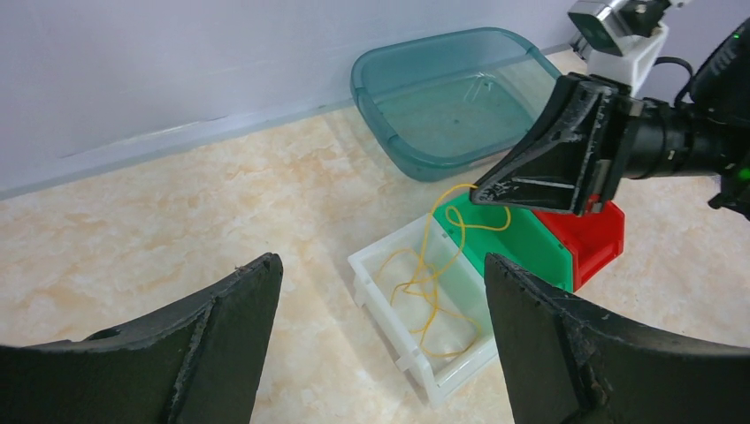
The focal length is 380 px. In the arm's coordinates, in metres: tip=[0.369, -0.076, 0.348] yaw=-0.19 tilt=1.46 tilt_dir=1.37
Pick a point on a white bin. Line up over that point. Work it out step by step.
White bin: at (441, 374)
Going straight down, the gripper lands at: (347, 394)
Offset right in the picture ≈ 0.100 m
Offset up in the picture ≈ 0.017 m
Picture right, in the arm's axes = (cos(yaw), sin(yaw)) = (cos(-0.19), sin(-0.19)) = (0.982, -0.189)
Picture up, in the arm's axes = (-sin(yaw), cos(yaw)) = (0.189, 0.982)
Move = offset right * picture right + offset up * picture up = 0.100 * (0.982, -0.189) + 0.017 * (0.189, 0.982) = (0.101, -0.002) m
Target = tip + move = (0.369, -0.076) + (0.101, -0.002) = (0.470, -0.078) m
Length of the move = sqrt(0.101^2 + (-0.002)^2) = 0.101 m
Lined up to begin with (within 0.02 m)? 0.101 >= 0.02, so no
